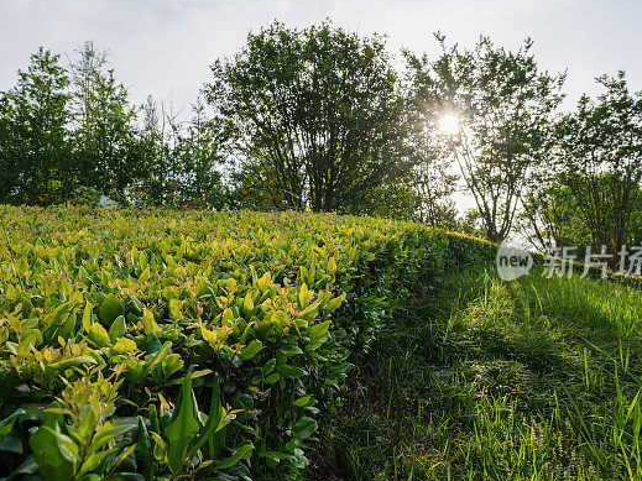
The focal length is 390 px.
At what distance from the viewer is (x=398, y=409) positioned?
3.20 m

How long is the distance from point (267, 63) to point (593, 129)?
49.5 feet

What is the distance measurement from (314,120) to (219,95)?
3835 mm

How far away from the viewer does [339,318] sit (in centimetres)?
257

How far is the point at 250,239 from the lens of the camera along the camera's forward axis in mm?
3242

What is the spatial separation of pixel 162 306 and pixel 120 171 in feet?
34.2

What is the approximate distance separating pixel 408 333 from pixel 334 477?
2.21 meters

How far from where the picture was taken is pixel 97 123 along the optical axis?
35.8 ft

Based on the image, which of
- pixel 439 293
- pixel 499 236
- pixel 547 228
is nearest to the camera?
pixel 439 293

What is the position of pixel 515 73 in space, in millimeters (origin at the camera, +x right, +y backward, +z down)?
(8270, -18425, -7198)

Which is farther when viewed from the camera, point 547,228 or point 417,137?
point 547,228

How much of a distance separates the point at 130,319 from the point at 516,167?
21.3 meters

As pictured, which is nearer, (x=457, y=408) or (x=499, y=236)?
(x=457, y=408)

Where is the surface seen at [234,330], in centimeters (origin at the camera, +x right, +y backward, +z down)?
(-32, -135, 33)

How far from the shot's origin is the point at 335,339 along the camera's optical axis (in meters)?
2.48

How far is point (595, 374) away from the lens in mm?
3808

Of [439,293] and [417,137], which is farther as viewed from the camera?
[417,137]

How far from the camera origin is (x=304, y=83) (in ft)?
46.8

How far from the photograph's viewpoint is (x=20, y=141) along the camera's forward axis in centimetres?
967

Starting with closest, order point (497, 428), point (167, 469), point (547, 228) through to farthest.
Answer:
point (167, 469) < point (497, 428) < point (547, 228)

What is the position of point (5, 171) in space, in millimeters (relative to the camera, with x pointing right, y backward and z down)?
(-8469, -9525, -1860)

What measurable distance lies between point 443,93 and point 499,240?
800 cm

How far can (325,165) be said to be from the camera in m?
15.8
